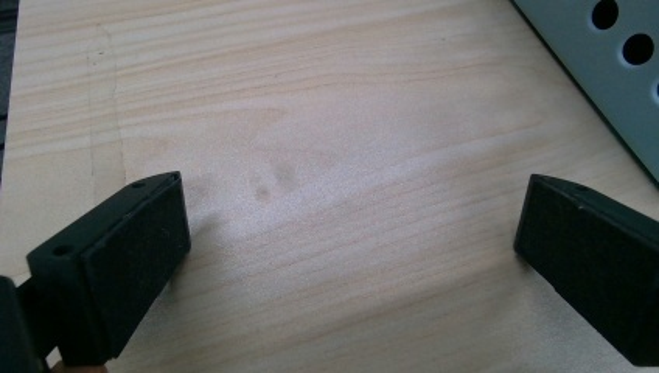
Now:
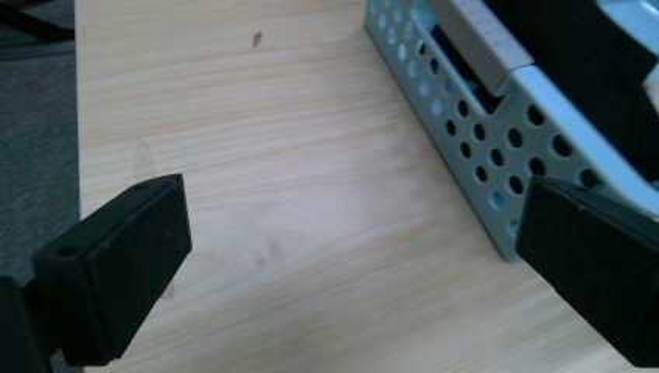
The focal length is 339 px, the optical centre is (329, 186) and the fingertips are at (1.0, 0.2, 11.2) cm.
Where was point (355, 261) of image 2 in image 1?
[412, 196]
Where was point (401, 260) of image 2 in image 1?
[489, 195]
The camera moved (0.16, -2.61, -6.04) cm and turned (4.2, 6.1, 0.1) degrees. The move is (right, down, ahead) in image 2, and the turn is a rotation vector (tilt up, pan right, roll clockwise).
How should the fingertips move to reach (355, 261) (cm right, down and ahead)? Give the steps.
Match in image 1: (412, 196)
Lens distortion: small
Corrected for the turn = (412, 196) rotated by (-4.2, -6.1, -0.1) degrees = (375, 220)
Disparity in y = 220 - 261 = -41 px
Pixels from centre = 220 - 186 = 34 px
Depth = (focal length * move down - pixels from centre * move ahead) / disparity = (339 * (-2.61) - 34 * (-6.04)) / (-41) = (-884.79 - (-205.36)) / (-41) = -679.43 / (-41) = 16.6 cm
Right of the camera = (x - centre x) * depth / focal length = (355 - 329) * 16.6 / 339 = 1.3 cm
Down from the camera = (y - centre y) * depth / focal length = (261 - 186) * 16.6 / 339 = 3.7 cm
Offset = (right, down, depth) - fingertips = (1.3, 3.7, 16.6) - (1.0, 0.2, 11.2) = (0.3, 3.5, 5.4) cm
Between the fingers? no
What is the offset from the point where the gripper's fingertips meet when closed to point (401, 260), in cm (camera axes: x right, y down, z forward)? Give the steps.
Match in image 1: (489, 195)
Lens distortion: small
Corrected for the turn = (489, 195) rotated by (-4.2, -6.1, -0.1) degrees = (447, 219)
Disparity in x = 447 - 401 = 46 px
Pixels from centre = 447 - 329 = 118 px
Depth = (focal length * move right - pixels from centre * move ahead) / disparity = (339 * 0.16 - 118 * (-6.04)) / 46 = (54.24 - (-712.72)) / 46 = 766.96 / 46 = 16.7 cm
Right of the camera = (x - centre x) * depth / focal length = (401 - 329) * 16.7 / 339 = 3.5 cm
Down from the camera = (y - centre y) * depth / focal length = (260 - 186) * 16.7 / 339 = 3.6 cm
Offset = (right, down, depth) - fingertips = (3.5, 3.6, 16.7) - (1.0, 0.2, 11.2) = (2.5, 3.4, 5.5) cm
Between the fingers? no
